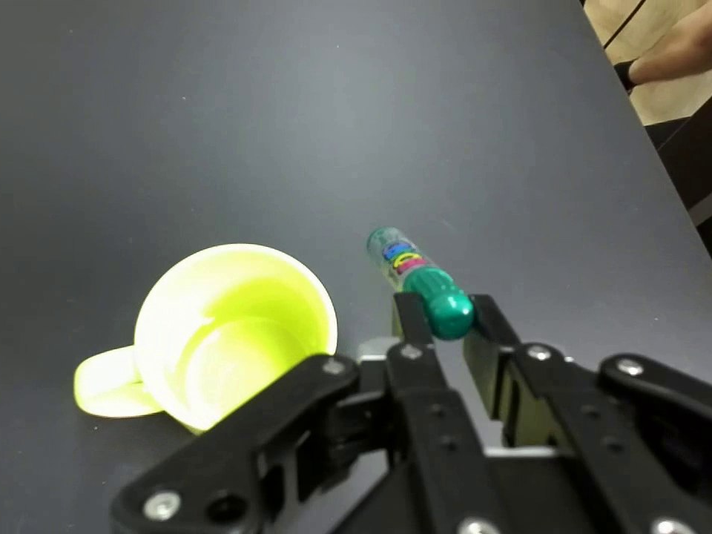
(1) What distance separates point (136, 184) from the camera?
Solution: 36.9 centimetres
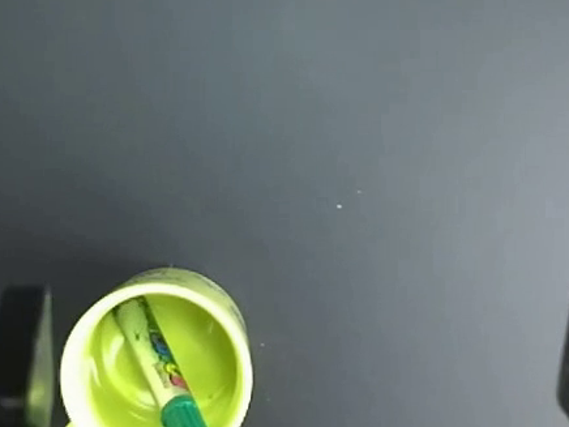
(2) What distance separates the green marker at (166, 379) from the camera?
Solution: 44.6 centimetres
